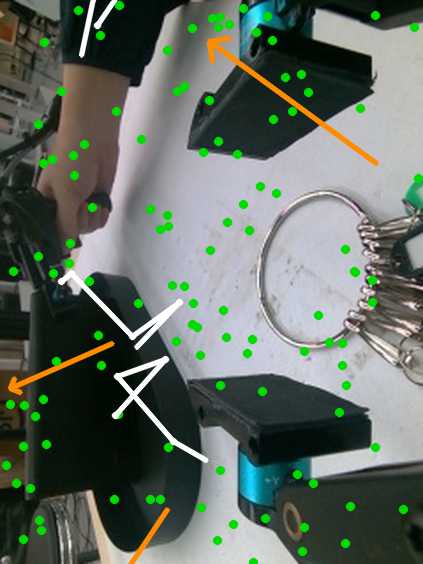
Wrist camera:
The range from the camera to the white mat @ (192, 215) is 333 millimetres.
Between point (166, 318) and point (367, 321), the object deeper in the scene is point (166, 318).
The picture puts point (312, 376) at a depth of 206 millimetres.
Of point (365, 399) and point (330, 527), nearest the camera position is point (330, 527).
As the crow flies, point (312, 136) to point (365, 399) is 153 millimetres.
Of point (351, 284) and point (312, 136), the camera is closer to point (351, 284).
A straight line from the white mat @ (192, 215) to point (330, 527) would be 294 millimetres long.
